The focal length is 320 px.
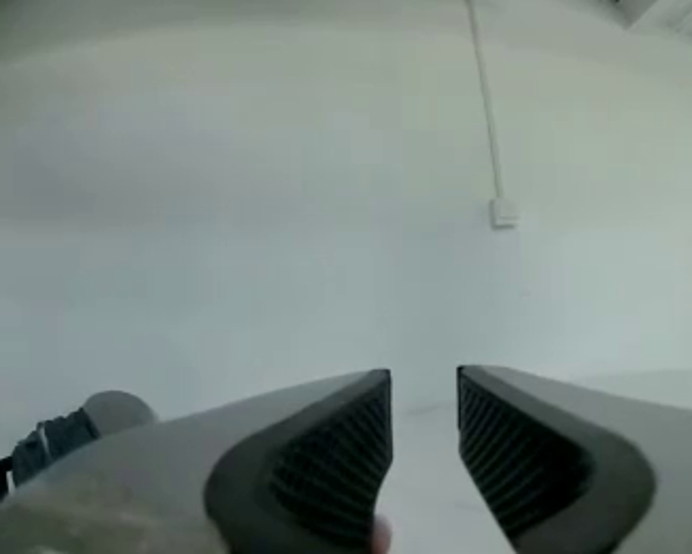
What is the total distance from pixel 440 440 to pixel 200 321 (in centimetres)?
70.1

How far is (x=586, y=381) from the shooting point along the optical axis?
34.97 inches

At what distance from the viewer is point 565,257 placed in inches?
35.90

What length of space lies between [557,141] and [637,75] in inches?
29.47

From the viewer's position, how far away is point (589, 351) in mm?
907

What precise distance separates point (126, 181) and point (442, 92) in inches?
42.59

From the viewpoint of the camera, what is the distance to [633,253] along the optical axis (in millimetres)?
908

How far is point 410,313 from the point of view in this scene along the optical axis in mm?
914

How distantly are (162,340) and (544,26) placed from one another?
1849mm

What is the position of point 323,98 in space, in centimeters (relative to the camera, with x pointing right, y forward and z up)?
(-8.9, 92.4, 56.0)

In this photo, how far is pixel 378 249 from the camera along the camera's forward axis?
36.07 inches

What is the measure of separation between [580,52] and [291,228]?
55.72 inches

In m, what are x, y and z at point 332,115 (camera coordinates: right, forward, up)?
(-0.057, 0.923, 0.498)

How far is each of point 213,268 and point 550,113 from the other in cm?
126.6

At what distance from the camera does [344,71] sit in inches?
36.46

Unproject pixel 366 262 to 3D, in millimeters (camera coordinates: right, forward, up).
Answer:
(56, 916, 41)

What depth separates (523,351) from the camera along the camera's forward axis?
2.987 ft

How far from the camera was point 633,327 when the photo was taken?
35.63 inches
